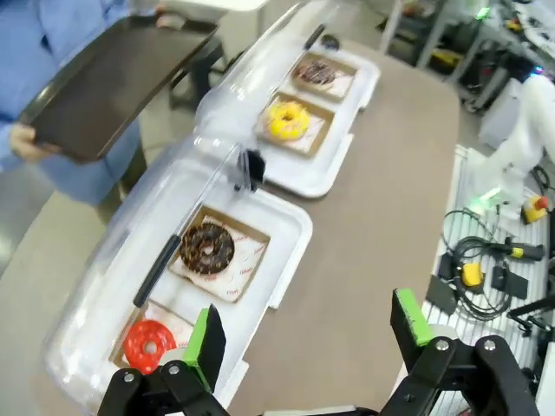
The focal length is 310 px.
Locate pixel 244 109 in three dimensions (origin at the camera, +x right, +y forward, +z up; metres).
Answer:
(-0.050, 0.459, 0.156)

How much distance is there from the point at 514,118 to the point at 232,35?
2.088 metres

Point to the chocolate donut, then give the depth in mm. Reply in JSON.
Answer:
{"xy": [207, 248], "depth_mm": 516}

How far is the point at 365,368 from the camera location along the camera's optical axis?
477 millimetres

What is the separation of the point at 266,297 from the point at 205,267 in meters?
0.112

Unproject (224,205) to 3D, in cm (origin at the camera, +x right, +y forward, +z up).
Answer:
(-9.5, 56.0, 1.2)

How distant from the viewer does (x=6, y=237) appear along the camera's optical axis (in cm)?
137.0

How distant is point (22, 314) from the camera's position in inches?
47.44

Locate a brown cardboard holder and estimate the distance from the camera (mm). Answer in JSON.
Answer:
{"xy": [248, 271], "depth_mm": 524}

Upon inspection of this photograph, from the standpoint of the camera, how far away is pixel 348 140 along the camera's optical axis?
25.03 inches

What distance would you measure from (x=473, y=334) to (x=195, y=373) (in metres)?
0.794

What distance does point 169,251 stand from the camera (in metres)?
0.338

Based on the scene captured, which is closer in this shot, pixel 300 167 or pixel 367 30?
pixel 300 167

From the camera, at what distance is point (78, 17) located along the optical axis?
1.603ft

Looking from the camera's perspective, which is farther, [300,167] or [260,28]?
[260,28]

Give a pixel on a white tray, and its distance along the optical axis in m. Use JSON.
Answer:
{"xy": [290, 234], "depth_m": 0.555}

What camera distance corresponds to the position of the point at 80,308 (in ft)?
1.505

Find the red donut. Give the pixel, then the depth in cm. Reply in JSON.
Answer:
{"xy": [147, 344], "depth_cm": 44.0}

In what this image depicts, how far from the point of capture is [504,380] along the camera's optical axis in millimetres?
66

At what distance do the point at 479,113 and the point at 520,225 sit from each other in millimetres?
1767

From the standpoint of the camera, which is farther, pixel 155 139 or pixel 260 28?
pixel 155 139
